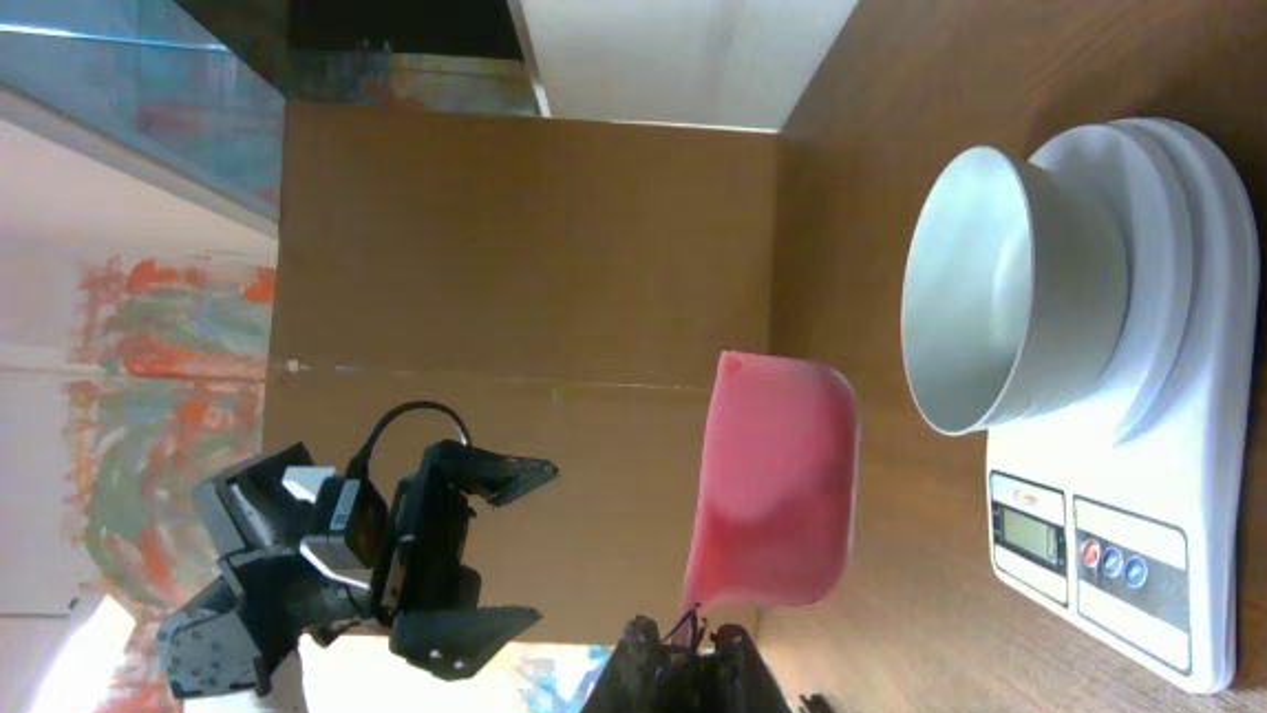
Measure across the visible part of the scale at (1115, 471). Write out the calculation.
True span ≈ 21.5 cm
Edge pixels: (1106, 642), (1137, 120)
Span in the image = √((1137 − 1106)² + (642 − 120)²) = 523 px
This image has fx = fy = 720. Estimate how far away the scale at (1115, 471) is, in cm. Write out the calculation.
Distance = focal length × true span ÷ span in the image = 720 × 21.5 ÷ 523 = 29.6 cm
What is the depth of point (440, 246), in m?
1.097
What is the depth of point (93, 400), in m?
2.482
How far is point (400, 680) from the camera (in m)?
2.548
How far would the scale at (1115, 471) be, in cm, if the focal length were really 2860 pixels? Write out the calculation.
Distance = focal length × true span ÷ span in the image = 2860 × 21.5 ÷ 523 = 117.6 cm
